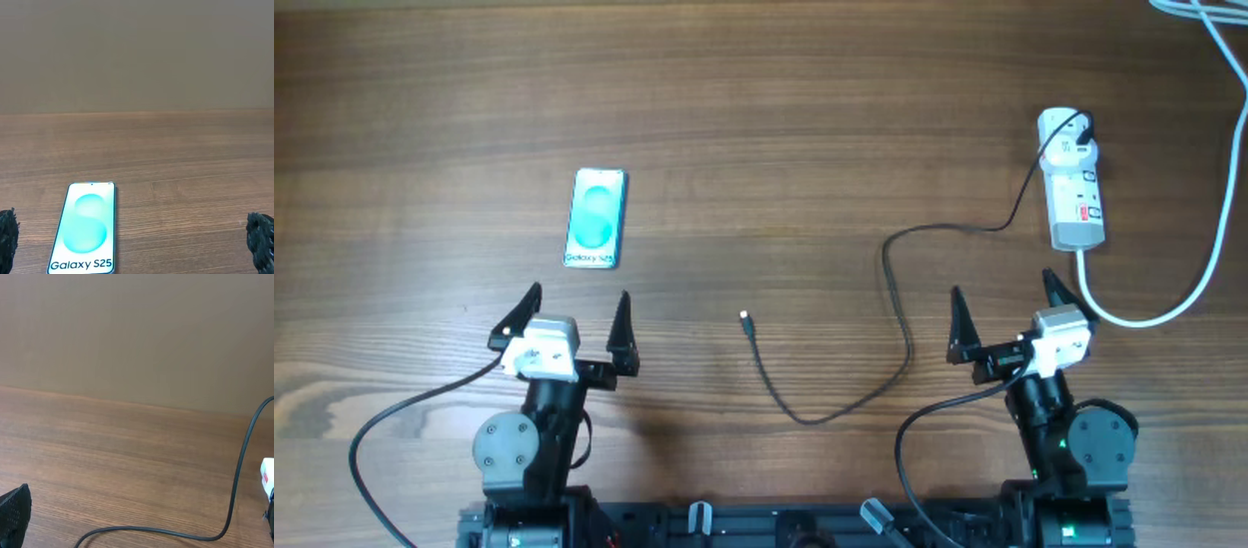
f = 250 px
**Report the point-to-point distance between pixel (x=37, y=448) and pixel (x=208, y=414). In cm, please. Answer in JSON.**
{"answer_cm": 38.9}

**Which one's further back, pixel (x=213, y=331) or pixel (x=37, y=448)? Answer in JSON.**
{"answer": "pixel (x=213, y=331)"}

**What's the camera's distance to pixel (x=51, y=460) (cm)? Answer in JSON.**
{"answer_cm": 42.0}

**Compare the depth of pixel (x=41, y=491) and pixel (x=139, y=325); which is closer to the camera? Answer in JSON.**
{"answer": "pixel (x=41, y=491)"}

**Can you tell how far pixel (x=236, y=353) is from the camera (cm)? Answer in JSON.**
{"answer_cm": 54.5}

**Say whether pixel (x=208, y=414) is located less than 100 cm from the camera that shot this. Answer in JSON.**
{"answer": true}

